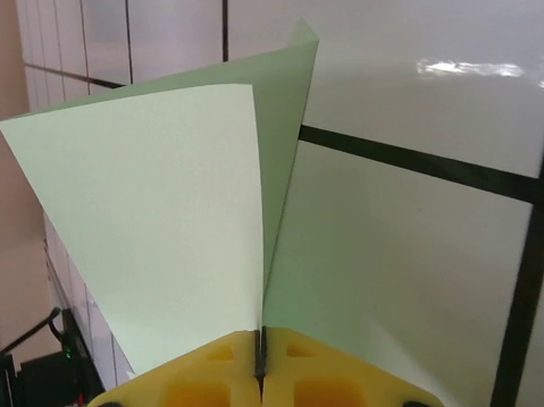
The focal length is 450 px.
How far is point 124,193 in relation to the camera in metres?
0.109

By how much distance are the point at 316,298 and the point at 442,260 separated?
0.043m

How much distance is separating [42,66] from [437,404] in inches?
20.43

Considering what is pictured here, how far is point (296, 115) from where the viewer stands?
4.18 inches

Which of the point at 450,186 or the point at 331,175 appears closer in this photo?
the point at 450,186

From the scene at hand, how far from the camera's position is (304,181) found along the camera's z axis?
4.60 inches

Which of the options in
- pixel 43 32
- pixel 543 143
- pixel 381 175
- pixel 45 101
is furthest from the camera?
pixel 45 101

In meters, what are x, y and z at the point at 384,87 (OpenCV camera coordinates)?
(0.022, -0.023, 0.090)

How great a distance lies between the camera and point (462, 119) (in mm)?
77

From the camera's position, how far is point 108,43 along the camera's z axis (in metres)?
0.246

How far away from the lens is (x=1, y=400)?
1.450 feet

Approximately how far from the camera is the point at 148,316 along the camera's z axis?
5.23 inches

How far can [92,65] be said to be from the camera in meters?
0.283

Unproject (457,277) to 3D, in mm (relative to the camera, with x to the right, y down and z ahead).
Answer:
(34, 13, 84)

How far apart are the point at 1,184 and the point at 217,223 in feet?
2.334

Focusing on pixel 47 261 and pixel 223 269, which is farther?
pixel 47 261

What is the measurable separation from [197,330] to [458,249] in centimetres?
6.9

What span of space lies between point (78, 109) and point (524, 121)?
0.302 ft

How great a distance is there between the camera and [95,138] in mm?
105

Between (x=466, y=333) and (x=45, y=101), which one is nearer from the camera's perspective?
(x=466, y=333)

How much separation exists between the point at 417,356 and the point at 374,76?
58 millimetres

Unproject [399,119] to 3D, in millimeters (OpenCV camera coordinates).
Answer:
(25, -16, 88)

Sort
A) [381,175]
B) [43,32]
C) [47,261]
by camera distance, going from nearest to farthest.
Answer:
[381,175]
[43,32]
[47,261]
